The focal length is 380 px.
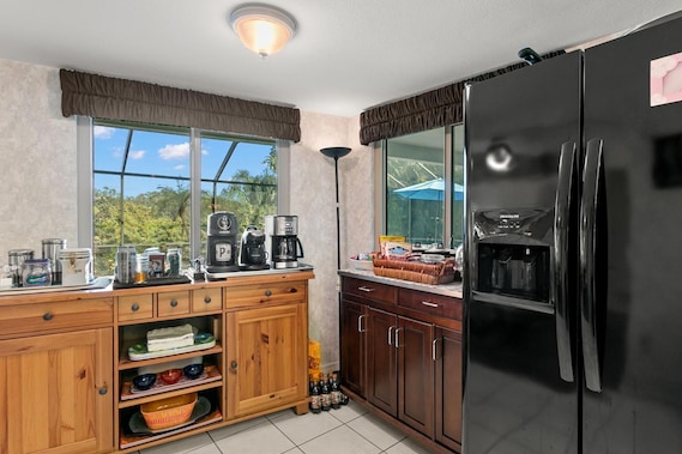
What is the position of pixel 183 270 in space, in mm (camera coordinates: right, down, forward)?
(-1151, 318, 2876)

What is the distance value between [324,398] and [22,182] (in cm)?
238

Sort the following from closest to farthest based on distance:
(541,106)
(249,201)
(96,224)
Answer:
(541,106) → (96,224) → (249,201)

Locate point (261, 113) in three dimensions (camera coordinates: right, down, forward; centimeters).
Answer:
(-62, -91, 309)

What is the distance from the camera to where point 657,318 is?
0.90 m

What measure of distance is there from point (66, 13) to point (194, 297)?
156cm

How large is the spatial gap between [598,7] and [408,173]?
1.77 meters

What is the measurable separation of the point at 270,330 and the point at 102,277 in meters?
1.17

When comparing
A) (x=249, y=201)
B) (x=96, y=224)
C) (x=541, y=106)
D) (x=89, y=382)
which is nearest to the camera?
(x=541, y=106)

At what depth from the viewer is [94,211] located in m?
2.65

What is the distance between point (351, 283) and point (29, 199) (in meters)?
2.10

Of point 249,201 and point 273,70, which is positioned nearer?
point 273,70

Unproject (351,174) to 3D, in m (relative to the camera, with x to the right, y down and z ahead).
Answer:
(0.11, -0.49, 3.58)

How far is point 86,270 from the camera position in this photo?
2.20m

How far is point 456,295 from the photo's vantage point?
6.63 feet

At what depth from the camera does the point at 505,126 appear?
4.03 feet

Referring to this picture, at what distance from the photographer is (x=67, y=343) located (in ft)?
6.81

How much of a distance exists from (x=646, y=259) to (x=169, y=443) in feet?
8.77

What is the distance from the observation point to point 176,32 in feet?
6.52

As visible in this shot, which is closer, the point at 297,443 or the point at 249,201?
the point at 297,443

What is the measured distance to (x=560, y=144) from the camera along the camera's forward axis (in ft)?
3.55

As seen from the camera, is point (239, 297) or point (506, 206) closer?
point (506, 206)

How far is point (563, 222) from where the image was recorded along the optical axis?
1028mm
